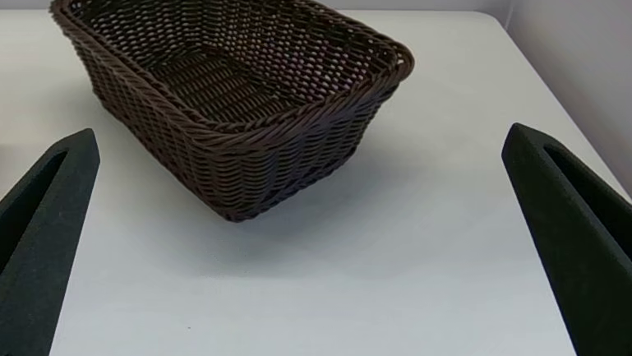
Seen from the camera, of point (565, 122) and point (435, 192) the further one is point (565, 122).
The nearer to the camera, of point (299, 11) and point (617, 351), is point (617, 351).
The camera's distance to point (278, 214) comes out to 0.384 m.
From the camera's viewpoint, the closer of point (219, 39) and point (156, 154) is point (156, 154).
